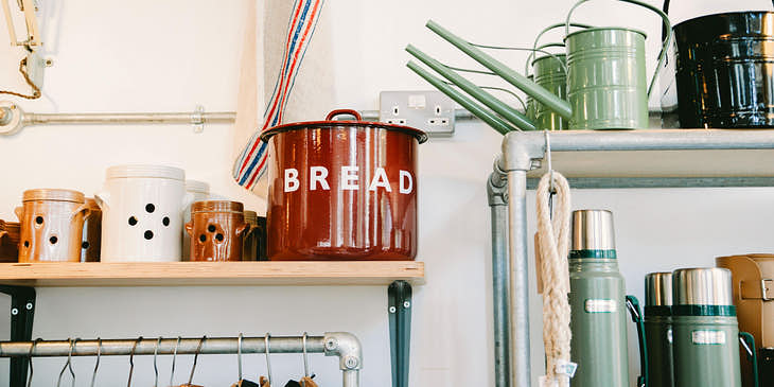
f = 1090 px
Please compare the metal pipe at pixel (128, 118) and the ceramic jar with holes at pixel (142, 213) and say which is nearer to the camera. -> the ceramic jar with holes
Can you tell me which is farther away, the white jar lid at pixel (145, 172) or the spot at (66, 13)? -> the spot at (66, 13)
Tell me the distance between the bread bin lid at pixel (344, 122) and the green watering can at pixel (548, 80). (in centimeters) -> 40 centimeters
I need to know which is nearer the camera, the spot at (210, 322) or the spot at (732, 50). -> the spot at (732, 50)
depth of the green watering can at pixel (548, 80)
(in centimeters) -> 188 centimeters
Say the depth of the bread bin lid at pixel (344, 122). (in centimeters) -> 171 centimeters
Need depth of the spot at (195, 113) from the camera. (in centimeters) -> 212 centimeters
